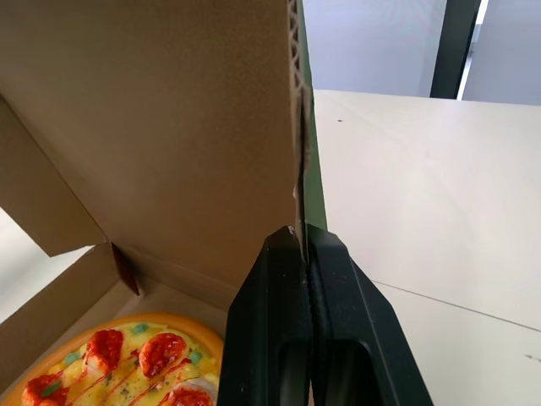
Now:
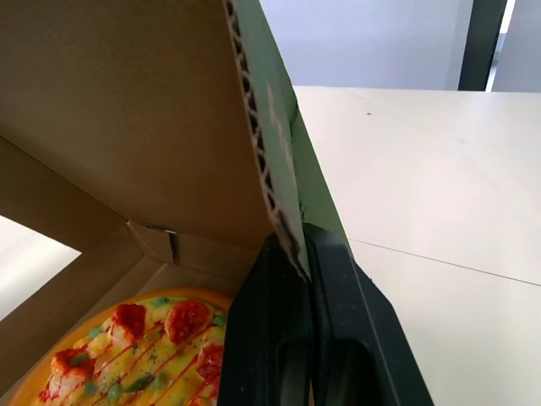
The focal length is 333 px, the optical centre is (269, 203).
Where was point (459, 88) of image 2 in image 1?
[431, 95]
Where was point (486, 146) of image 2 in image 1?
[453, 160]
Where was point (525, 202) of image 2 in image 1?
[487, 219]
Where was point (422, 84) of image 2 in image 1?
[396, 87]
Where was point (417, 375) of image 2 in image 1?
on the gripper
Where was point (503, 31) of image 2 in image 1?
[472, 39]
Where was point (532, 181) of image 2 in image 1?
[494, 197]
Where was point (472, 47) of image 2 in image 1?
[444, 53]
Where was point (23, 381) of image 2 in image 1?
out of view
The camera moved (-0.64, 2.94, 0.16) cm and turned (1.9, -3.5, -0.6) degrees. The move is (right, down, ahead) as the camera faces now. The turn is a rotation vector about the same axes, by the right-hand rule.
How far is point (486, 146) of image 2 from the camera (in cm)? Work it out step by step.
Match in image 1: (453, 160)
Lens distortion: small
Corrected for the turn = (453, 160) rotated by (-1.9, 3.5, 0.6) degrees = (480, 172)
Disparity in y = 172 - 146 = 26 px
Pixels from centre = 172 - 203 = -31 px
Depth = (focal length * move down - pixels from centre * move ahead) / disparity = (333 * 2.94 - (-31) * 0.16) / 26 = (979.02 - (-4.96)) / 26 = 983.98 / 26 = 37.8 cm
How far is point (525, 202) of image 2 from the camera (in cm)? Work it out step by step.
Match in image 1: (487, 219)
Lens distortion: small
Corrected for the turn = (487, 219) rotated by (-1.9, 3.5, 0.6) degrees = (518, 234)
Disparity in y = 234 - 202 = 32 px
Pixels from centre = 234 - 203 = 31 px
Depth = (focal length * move down - pixels from centre * move ahead) / disparity = (333 * 2.94 - 31 * 0.16) / 32 = (979.02 - 4.96) / 32 = 974.06 / 32 = 30.4 cm
